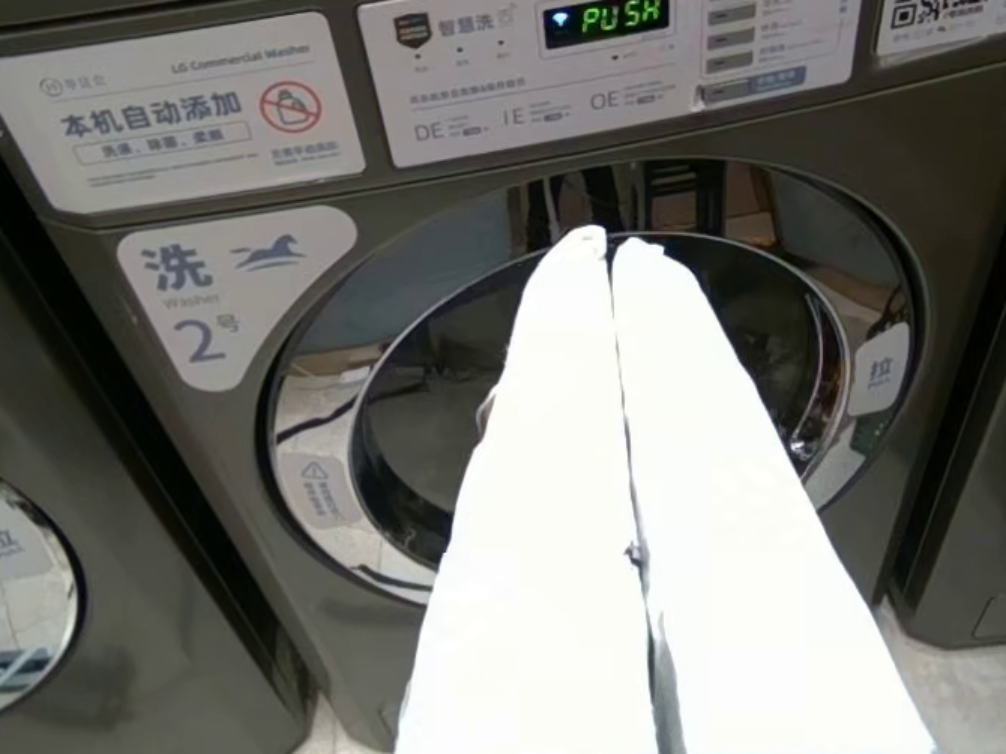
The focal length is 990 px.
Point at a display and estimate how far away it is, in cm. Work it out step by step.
Location: (628, 14)
Endpoints: (544, 30), (668, 7)
Apparent span = √((668 − 544)² + (30 − 7)²) = 126 px
Physical span ≈ 6.8 cm
Depth = focal length × physical span / apparent span = 990 × 6.8 / 126 = 53.4 cm
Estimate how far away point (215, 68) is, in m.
0.52
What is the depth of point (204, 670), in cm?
101.5
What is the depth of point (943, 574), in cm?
109.4
